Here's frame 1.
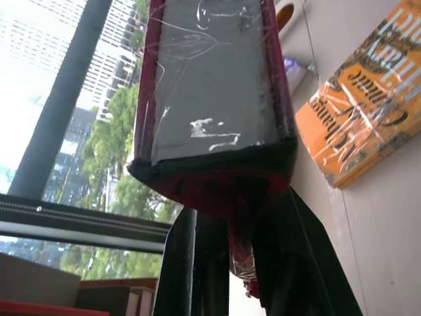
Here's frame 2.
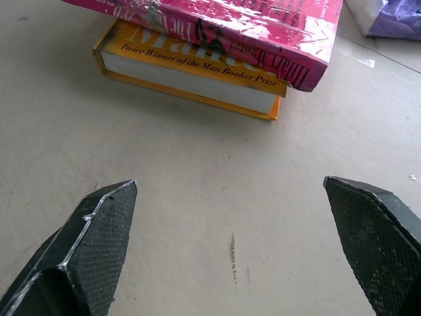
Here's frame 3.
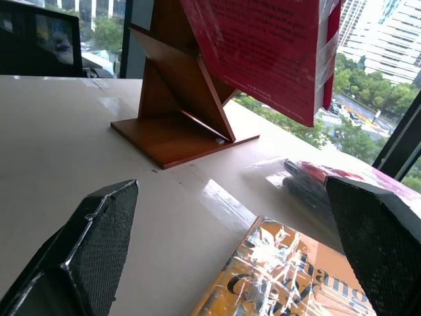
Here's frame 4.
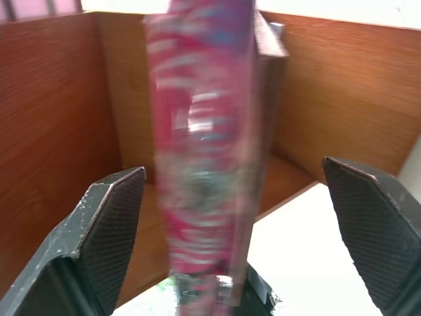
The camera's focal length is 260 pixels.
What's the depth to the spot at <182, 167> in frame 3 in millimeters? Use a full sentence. The depth of the spot at <182, 167> in frame 3 is 424 mm.
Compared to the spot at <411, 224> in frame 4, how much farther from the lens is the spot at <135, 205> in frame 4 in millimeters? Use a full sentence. The depth gap between the spot at <411, 224> in frame 4 and the farther spot at <135, 205> in frame 4 is 34 mm.
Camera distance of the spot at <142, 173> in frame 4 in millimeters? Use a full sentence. Measured from the camera, the spot at <142, 173> in frame 4 is 105 mm away.
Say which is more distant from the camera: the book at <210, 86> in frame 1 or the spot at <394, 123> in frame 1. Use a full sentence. Looking at the book at <210, 86> in frame 1 and the spot at <394, 123> in frame 1, the one further back is the spot at <394, 123> in frame 1.
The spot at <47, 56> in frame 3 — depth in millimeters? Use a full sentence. Relative to the camera, the spot at <47, 56> in frame 3 sits at a depth of 836 mm.
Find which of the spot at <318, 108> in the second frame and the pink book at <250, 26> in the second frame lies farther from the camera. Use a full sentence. Between the spot at <318, 108> in the second frame and the pink book at <250, 26> in the second frame, the object deeper in the scene is the spot at <318, 108> in the second frame.
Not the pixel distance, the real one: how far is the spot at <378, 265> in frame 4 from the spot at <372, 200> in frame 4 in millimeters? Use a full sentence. The segment joining the spot at <378, 265> in frame 4 and the spot at <372, 200> in frame 4 has a length of 19 mm.
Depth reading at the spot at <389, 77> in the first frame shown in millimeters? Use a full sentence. The depth of the spot at <389, 77> in the first frame shown is 283 mm.
